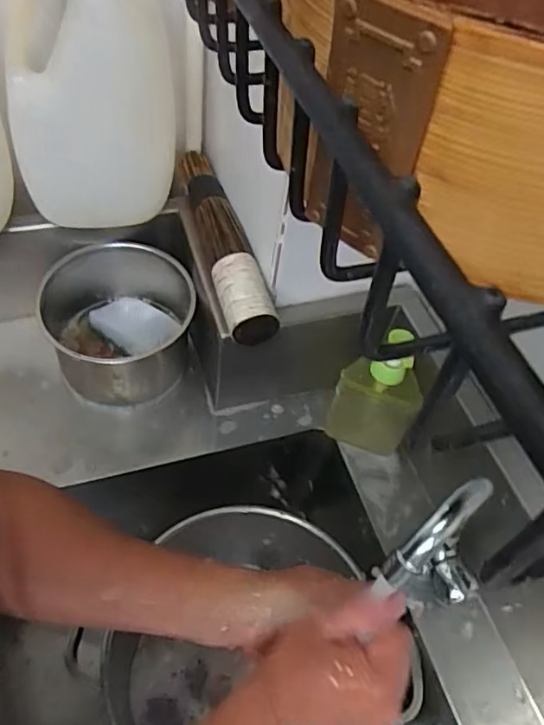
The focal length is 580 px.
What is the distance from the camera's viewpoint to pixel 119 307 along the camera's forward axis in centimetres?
74.7

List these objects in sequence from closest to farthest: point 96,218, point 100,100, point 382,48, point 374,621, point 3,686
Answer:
point 382,48
point 374,621
point 100,100
point 96,218
point 3,686

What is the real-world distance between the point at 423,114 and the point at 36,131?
0.59m

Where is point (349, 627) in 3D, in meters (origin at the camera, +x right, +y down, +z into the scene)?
(0.052, 0.178, 0.407)

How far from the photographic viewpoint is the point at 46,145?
0.61m

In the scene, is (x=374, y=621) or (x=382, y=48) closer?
(x=382, y=48)

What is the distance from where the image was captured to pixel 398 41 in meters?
0.11

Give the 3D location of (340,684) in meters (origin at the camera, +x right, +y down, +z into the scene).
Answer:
(0.044, 0.209, 0.394)

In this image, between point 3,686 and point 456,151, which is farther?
point 3,686

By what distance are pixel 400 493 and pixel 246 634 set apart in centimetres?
28.7

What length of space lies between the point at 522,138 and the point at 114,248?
2.167ft

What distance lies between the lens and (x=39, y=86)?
1.875ft

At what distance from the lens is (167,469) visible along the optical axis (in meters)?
0.68

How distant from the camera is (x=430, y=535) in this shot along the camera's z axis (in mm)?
396

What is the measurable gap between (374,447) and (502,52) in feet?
2.11

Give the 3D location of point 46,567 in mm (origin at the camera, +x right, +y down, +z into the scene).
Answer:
(-155, 140, 403)

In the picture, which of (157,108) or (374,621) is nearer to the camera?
(374,621)

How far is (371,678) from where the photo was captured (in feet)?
1.29

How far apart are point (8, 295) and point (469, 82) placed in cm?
72.7

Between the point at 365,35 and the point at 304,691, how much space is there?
1.299 ft

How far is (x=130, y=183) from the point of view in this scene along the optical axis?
636mm

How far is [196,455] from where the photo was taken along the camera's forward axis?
68.5 cm

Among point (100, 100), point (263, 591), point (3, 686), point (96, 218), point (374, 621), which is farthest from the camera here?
point (3, 686)
